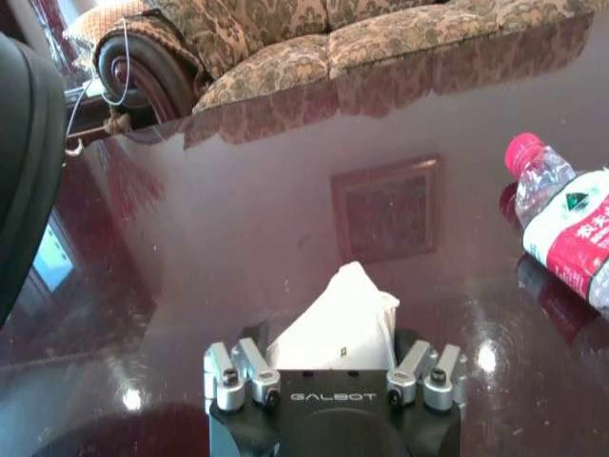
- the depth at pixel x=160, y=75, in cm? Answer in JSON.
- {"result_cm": 112.4}
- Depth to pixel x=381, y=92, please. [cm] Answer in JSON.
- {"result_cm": 60.3}
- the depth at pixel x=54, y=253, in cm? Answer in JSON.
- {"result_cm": 44.1}
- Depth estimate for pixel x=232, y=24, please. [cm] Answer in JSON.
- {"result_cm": 135.0}
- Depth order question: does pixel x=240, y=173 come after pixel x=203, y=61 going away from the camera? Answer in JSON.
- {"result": false}
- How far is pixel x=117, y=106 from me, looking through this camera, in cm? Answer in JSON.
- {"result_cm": 117.7}
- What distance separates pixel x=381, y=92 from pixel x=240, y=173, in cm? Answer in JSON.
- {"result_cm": 30.5}
